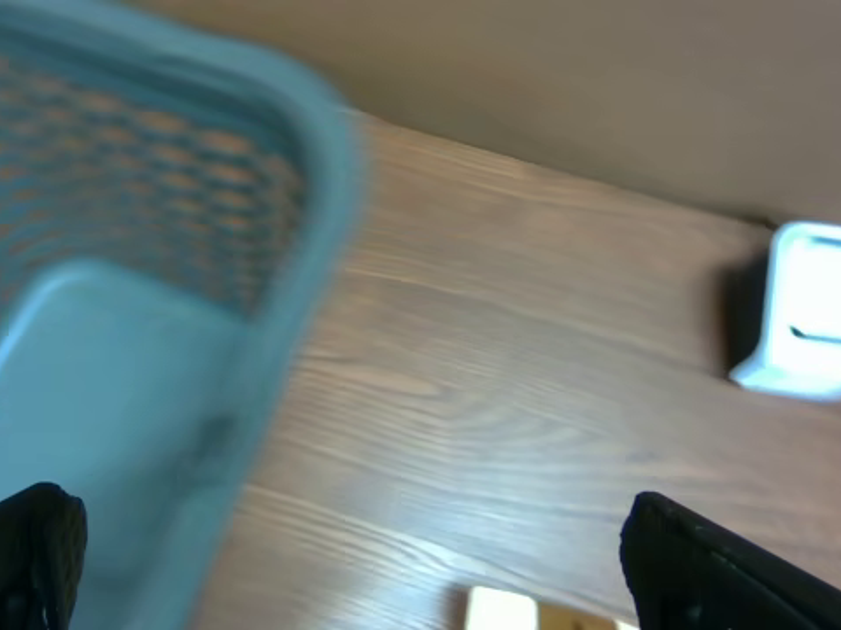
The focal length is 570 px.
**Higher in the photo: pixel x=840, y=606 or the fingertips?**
The fingertips

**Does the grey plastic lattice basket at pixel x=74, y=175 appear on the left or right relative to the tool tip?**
Left

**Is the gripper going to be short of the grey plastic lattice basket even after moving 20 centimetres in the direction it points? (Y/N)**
Y

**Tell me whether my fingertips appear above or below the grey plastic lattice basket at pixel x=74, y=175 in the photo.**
Below

